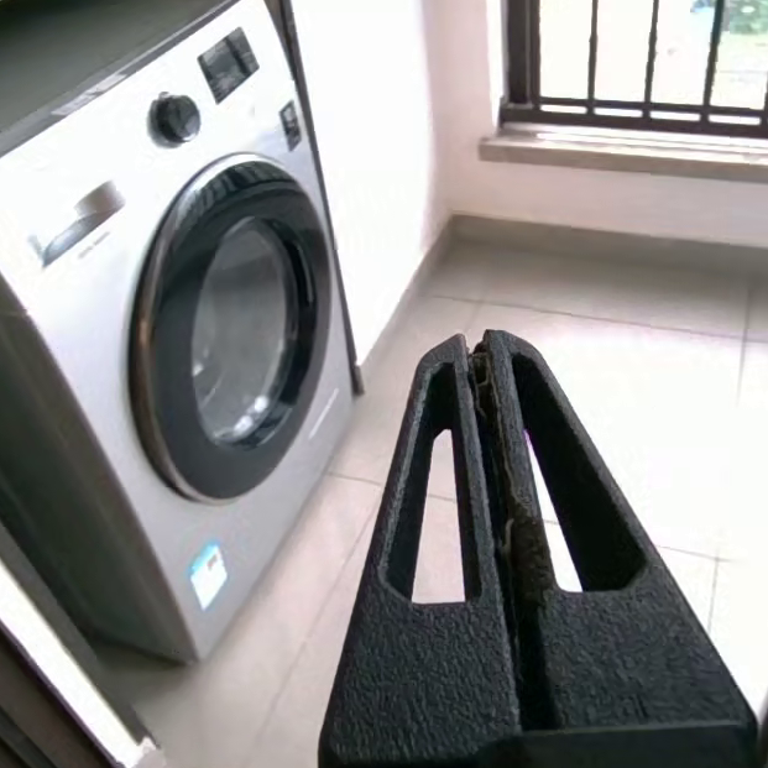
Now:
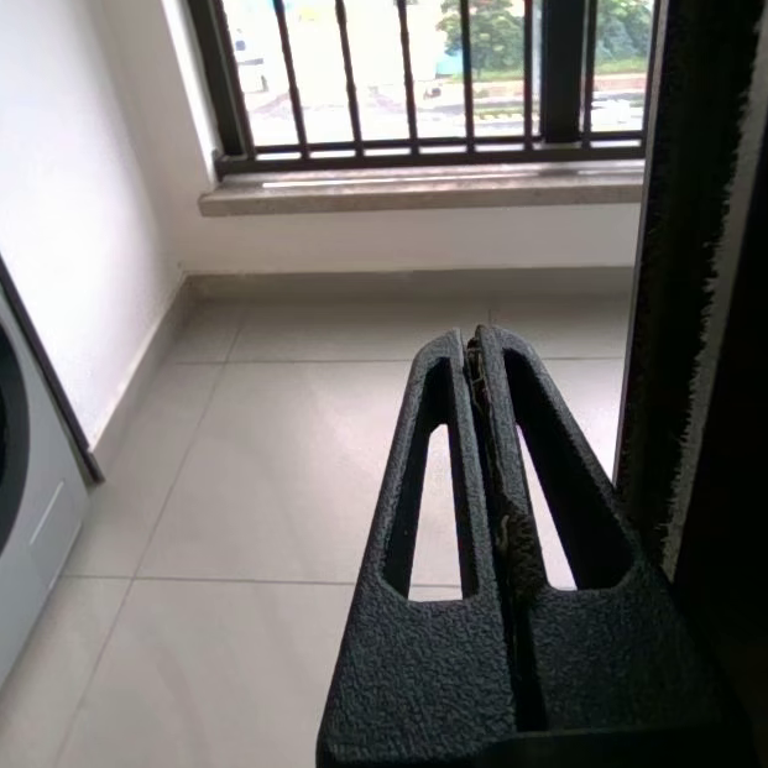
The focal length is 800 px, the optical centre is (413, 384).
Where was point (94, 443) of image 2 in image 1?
[362, 357]
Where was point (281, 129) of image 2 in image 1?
[571, 82]
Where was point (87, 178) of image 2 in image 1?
[393, 112]
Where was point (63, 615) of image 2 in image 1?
[324, 505]
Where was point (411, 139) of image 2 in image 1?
[702, 105]
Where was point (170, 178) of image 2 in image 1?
[455, 120]
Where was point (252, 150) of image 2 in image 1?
[538, 100]
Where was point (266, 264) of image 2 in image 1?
[530, 212]
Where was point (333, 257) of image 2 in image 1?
[598, 215]
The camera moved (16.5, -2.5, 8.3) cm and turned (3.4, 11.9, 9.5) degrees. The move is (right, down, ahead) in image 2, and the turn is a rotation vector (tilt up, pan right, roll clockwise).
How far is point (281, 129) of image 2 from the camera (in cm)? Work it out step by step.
Match in image 1: (571, 82)
Lens distortion: small
Without the rotation = (571, 82) rotated by (-3.4, -11.9, -9.5) degrees = (356, 131)
Shift in x = 356 - 281 = 75 px
Pixels from centre = 356 - 413 = -57 px
Depth = (focal length * move right - pixels from centre * move ahead) / shift = (800 * 16.5 - (-57) * 8.3) / 75 = (13200 - (-473.1)) / 75 = 13673.1 / 75 = 182.3 cm
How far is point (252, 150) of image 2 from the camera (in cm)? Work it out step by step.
Match in image 1: (538, 100)
Lens distortion: small
Without the rotation = (538, 100) rotated by (-3.4, -11.9, -9.5) degrees = (327, 151)
Shift in x = 327 - 252 = 75 px
Pixels from centre = 327 - 413 = -86 px
Depth = (focal length * move right - pixels from centre * move ahead) / shift = (800 * 16.5 - (-86) * 8.3) / 75 = (13200 - (-713.8)) / 75 = 13913.8 / 75 = 185.5 cm
